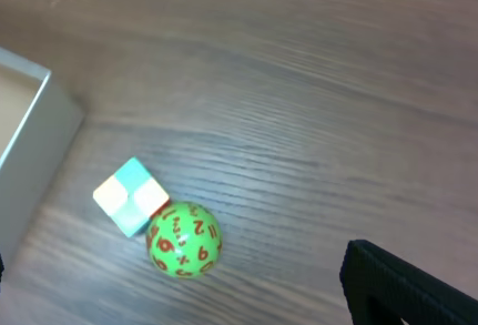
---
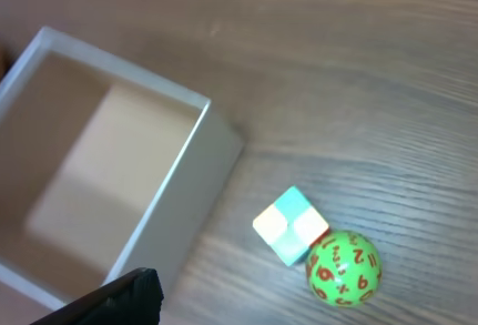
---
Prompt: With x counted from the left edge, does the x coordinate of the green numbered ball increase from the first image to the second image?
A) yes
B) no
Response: A

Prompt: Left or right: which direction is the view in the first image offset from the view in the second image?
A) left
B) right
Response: B

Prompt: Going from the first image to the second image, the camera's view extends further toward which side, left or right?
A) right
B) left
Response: B

